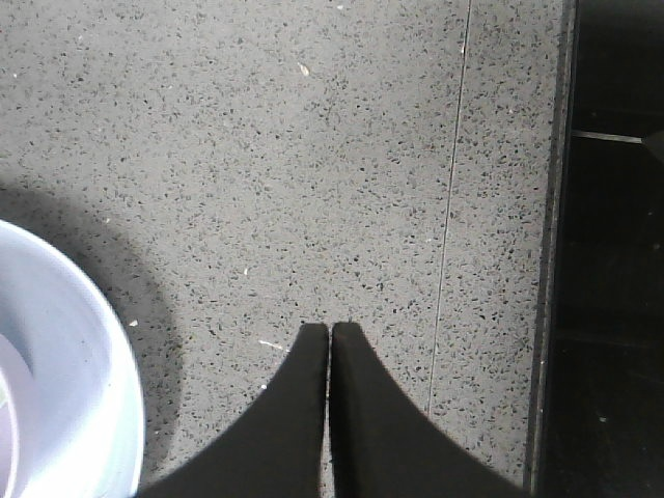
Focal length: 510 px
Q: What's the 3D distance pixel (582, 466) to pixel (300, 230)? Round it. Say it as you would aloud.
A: Twenty centimetres
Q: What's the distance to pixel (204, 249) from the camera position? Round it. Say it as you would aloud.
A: Twenty-nine centimetres
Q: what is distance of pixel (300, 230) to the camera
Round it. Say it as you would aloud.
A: Twenty-nine centimetres
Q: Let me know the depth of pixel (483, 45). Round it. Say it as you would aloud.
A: Thirty centimetres
